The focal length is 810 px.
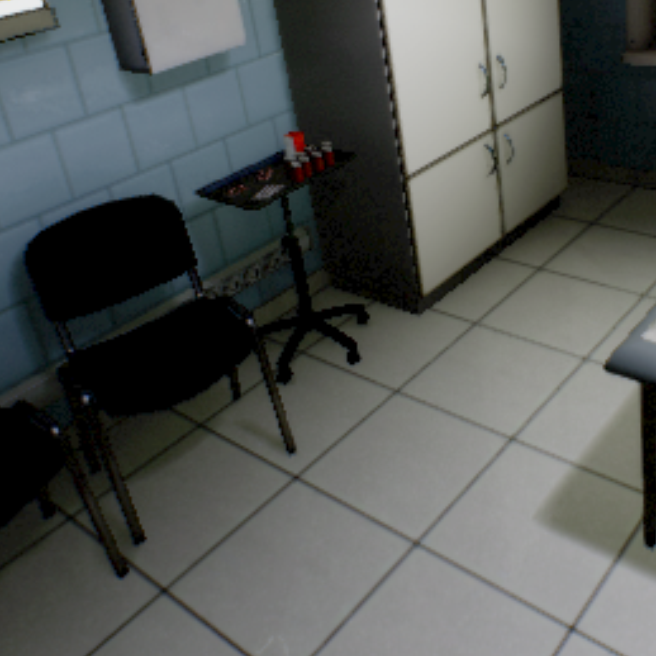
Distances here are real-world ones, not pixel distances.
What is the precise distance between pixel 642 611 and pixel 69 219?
201 centimetres

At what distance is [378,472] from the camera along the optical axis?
8.85ft

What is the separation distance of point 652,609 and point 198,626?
46.3 inches

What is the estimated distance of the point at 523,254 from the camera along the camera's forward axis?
3.69 meters

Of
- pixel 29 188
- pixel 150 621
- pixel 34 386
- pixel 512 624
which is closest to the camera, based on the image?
pixel 512 624

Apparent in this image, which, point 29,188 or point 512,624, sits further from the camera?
point 29,188

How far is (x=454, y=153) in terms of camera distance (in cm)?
321

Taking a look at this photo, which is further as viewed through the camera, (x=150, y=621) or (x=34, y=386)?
(x=34, y=386)

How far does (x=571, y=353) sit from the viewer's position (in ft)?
9.86

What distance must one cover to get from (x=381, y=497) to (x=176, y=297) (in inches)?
45.2

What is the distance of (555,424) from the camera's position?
8.89 ft

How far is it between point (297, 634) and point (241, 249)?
1582mm

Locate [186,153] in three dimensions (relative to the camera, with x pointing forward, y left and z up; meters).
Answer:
(3.05, 0.51, 0.67)

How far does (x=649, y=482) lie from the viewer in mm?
2109

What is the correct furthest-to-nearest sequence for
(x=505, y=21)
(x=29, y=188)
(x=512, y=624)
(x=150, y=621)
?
1. (x=505, y=21)
2. (x=29, y=188)
3. (x=150, y=621)
4. (x=512, y=624)

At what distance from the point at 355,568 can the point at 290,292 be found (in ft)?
4.85

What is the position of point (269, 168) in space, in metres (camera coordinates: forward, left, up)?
(3.06, 0.21, 0.62)

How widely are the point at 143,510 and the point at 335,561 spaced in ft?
2.27

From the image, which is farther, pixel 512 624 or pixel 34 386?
pixel 34 386

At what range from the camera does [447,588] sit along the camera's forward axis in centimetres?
228

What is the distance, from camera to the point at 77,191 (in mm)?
2804

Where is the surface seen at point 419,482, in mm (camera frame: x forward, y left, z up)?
(2622, -301, -459)

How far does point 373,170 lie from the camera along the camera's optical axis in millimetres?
3144
